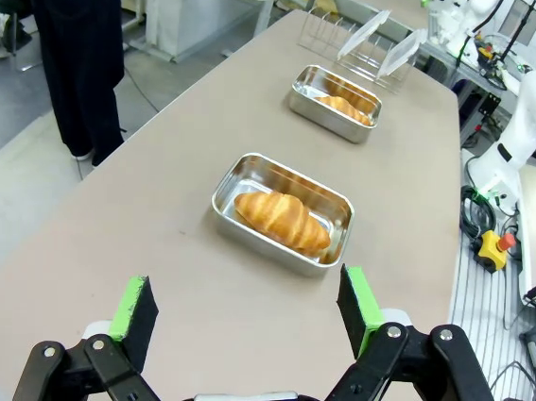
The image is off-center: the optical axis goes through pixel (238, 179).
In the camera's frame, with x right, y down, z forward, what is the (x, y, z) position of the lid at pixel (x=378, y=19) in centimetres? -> (34.5, -39.6, 73.6)
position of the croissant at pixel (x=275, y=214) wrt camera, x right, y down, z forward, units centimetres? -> (4.9, 4.7, 45.7)
